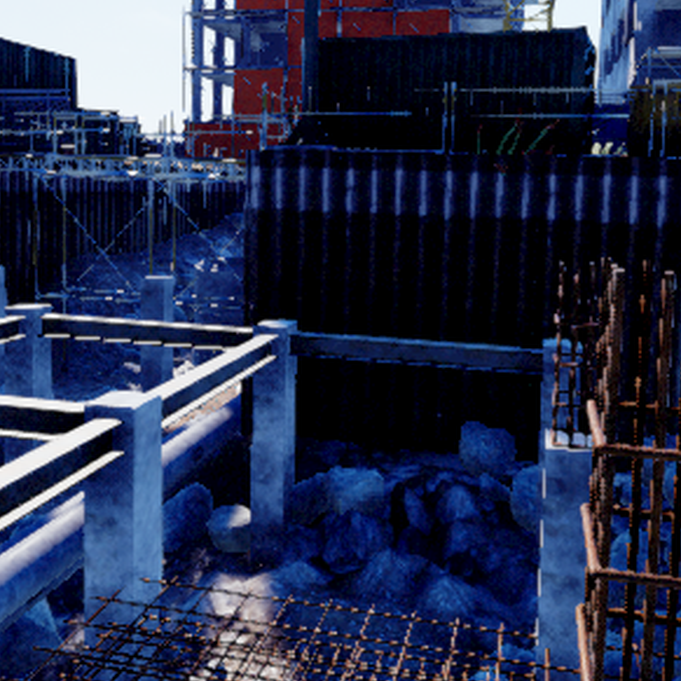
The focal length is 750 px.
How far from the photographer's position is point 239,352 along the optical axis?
471 inches

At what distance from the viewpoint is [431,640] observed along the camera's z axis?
11.6m

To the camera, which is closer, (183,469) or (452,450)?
(183,469)

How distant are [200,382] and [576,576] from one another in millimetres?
5566

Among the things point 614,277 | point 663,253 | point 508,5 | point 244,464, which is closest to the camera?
point 614,277

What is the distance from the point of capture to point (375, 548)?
13570 mm

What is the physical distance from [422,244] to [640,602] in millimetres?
7222

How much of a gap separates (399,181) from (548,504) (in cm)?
862

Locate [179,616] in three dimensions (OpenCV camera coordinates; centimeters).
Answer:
(-258, 440, 1316)

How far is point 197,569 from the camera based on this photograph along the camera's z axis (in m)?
14.5

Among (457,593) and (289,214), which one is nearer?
(457,593)

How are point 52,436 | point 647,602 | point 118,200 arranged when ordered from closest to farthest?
1. point 647,602
2. point 52,436
3. point 118,200

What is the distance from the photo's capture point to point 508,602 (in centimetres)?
1246

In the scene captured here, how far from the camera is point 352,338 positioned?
13185 millimetres

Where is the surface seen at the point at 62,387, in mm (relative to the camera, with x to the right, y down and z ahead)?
(-9098, 1354, 25776)

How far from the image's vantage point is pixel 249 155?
15.5m

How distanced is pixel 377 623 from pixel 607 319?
10.3 m

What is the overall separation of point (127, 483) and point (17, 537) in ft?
18.6

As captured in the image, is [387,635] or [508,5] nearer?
[387,635]

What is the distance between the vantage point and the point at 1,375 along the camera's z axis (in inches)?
845

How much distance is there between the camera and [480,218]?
568 inches

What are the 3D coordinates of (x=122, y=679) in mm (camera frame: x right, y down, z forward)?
(-2403, 3727, 9182)

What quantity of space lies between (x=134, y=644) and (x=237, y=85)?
5028 centimetres
